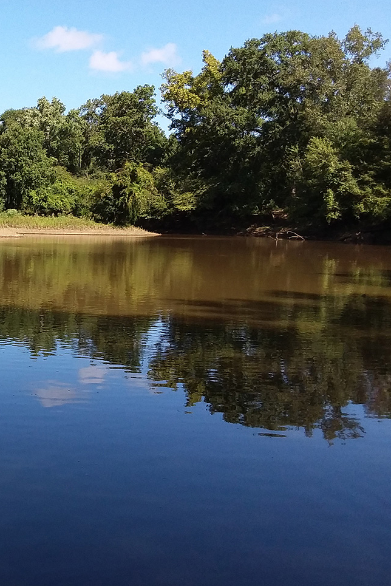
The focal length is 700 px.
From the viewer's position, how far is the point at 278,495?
5.43 m

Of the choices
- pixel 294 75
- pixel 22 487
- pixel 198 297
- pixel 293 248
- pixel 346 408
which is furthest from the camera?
pixel 294 75

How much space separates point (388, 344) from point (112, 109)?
65.6 metres

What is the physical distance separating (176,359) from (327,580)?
20.5 ft

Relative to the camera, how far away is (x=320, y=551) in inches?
181

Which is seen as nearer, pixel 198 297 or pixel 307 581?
pixel 307 581

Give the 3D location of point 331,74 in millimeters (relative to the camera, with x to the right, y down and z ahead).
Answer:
(11944, -19102, 60707)

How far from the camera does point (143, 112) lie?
239 feet

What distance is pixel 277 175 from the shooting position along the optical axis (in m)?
61.4

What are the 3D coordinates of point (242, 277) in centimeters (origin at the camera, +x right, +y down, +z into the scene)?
(160, -52, 2363)

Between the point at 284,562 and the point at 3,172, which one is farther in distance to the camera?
the point at 3,172

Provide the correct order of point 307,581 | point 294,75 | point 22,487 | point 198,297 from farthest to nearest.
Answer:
1. point 294,75
2. point 198,297
3. point 22,487
4. point 307,581

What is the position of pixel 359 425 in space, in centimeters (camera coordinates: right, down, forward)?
(173, 140, 741)

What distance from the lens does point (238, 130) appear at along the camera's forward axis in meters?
59.8

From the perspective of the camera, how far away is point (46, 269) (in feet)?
78.0

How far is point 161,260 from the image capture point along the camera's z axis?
29.9 metres

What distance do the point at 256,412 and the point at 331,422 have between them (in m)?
0.81

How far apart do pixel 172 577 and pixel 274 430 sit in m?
3.04

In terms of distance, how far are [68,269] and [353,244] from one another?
3158 centimetres

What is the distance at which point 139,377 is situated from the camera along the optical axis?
9197 millimetres

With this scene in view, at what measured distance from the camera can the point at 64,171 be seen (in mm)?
68578

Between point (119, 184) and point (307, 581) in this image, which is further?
point (119, 184)

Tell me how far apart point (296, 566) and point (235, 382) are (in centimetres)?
470
